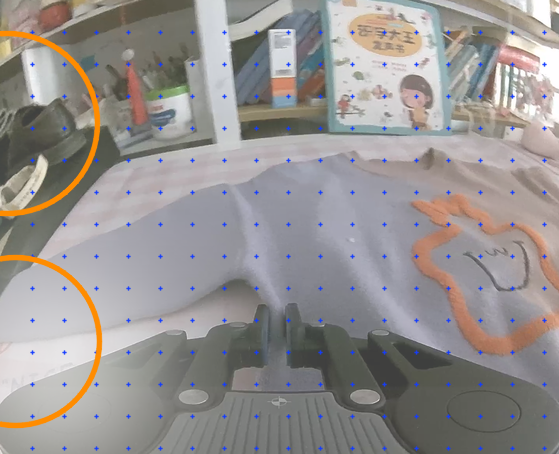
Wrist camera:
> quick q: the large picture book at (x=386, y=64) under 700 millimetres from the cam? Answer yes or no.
Yes.
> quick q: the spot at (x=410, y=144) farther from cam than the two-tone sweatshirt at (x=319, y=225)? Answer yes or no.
Yes.
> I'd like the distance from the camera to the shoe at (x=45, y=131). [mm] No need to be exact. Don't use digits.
Three hundred eleven millimetres.
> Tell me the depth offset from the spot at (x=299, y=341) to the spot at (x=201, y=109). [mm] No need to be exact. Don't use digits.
Four hundred eleven millimetres.
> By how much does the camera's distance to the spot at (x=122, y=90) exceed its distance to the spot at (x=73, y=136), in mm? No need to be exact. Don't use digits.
One hundred ninety millimetres.
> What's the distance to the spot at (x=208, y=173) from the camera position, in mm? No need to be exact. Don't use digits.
Three hundred sixty-eight millimetres.
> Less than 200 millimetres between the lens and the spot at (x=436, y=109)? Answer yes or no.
No.
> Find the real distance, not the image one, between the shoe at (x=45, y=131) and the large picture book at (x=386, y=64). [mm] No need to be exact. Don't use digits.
Five hundred sixty-five millimetres.
